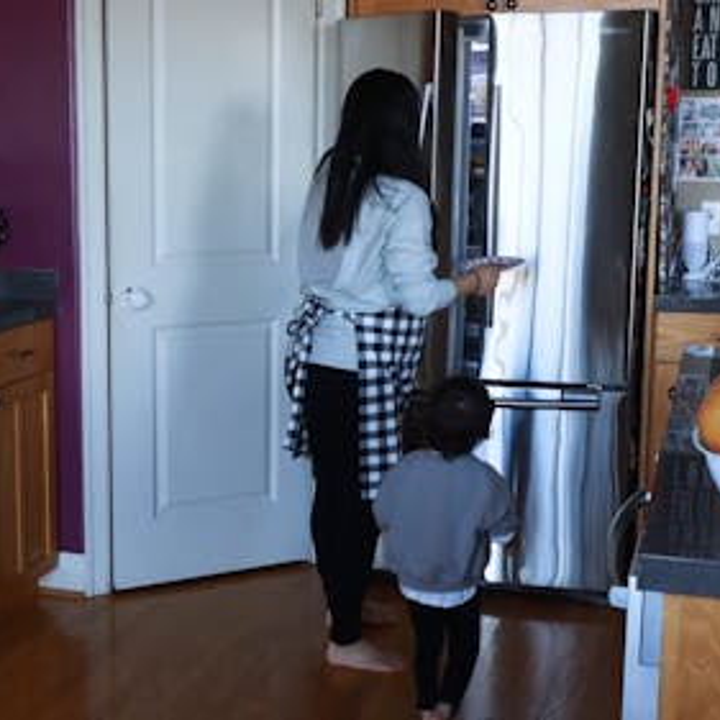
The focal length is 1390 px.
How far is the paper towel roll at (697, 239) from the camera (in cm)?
409.0
